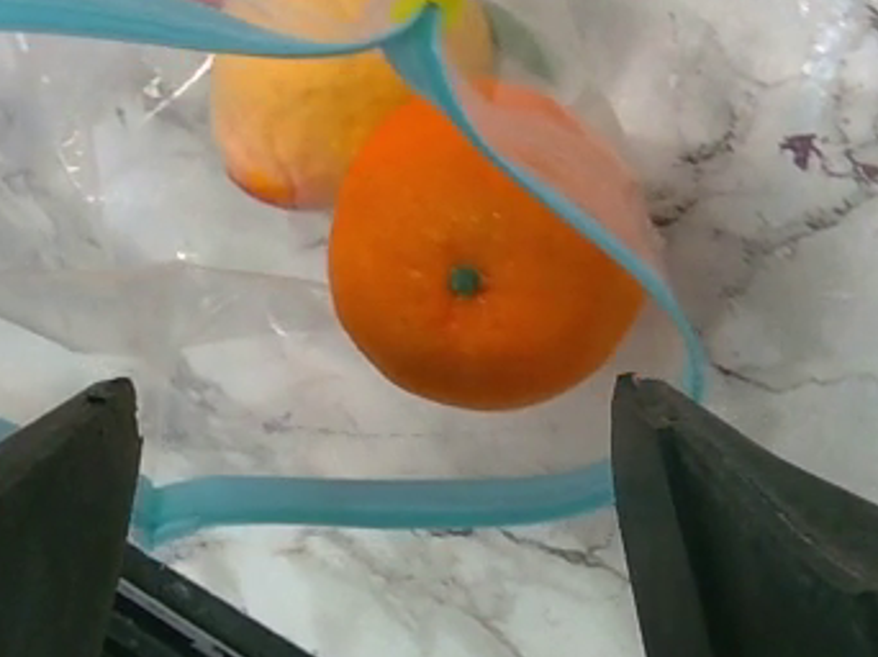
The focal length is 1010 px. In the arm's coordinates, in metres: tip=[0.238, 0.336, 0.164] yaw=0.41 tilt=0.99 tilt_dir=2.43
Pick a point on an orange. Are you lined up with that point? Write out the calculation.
Orange: at (471, 293)
Going straight down, the gripper lands at: (601, 360)
Offset right in the image ≈ -0.019 m
Offset up in the image ≈ 0.015 m
Image right, in the arm's axes = (cos(yaw), sin(yaw)) = (cos(0.41), sin(0.41)) = (0.917, 0.399)
Image up, in the arm's axes = (-sin(yaw), cos(yaw)) = (-0.399, 0.917)
Move = offset right × image right + offset up × image up = -0.019 × (0.917, 0.399) + 0.015 × (-0.399, 0.917) = (-0.023, 0.006) m
Target = tip + move = (0.238, 0.336) + (-0.023, 0.006) = (0.215, 0.342) m
Length of the move = √((-0.023)² + 0.006²) = 0.024 m
Lined up (within 0.02 m)? 0.024 ≥ 0.02, so no
